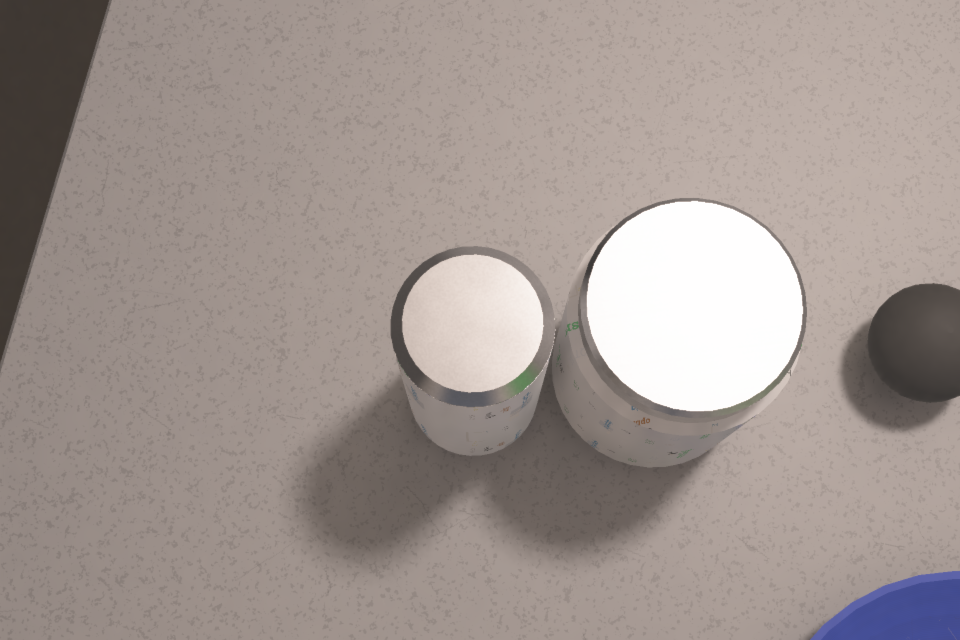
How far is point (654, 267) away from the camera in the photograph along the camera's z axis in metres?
0.441

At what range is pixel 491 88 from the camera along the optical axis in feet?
1.911

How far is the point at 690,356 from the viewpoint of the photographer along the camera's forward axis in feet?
1.424

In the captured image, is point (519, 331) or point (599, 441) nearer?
point (519, 331)

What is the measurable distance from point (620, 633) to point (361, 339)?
160mm

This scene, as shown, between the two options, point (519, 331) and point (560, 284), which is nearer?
point (519, 331)

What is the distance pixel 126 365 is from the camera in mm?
554

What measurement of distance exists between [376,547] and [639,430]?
13.7cm

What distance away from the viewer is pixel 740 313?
43.7 cm

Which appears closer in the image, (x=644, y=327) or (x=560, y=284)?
(x=644, y=327)

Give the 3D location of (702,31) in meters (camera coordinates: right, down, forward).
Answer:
(0.099, -0.128, 0.589)

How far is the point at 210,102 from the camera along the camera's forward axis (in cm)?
58.1

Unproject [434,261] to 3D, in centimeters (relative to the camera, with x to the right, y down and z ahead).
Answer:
(-1.5, -1.9, 42.8)

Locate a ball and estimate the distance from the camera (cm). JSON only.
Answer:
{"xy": [918, 342], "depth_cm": 51.2}

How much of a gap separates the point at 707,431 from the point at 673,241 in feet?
0.214

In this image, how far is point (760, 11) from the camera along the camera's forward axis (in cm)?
59.1

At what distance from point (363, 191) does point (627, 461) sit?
16.2 centimetres

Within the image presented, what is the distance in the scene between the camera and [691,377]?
0.432 m
